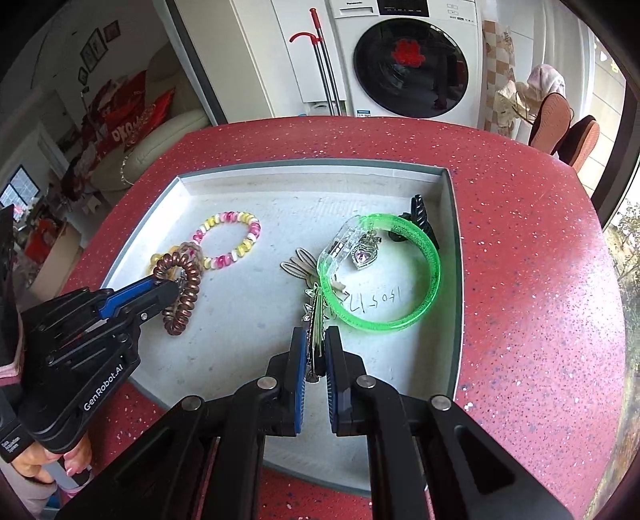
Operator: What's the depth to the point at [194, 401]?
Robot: The depth is 6.5 cm.
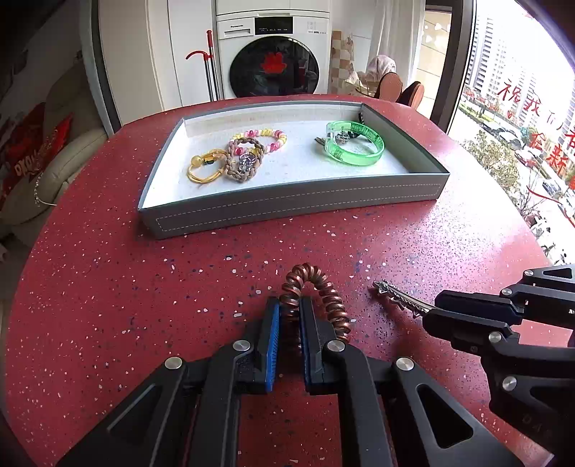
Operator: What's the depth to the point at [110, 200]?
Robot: The depth is 20.5 cm.
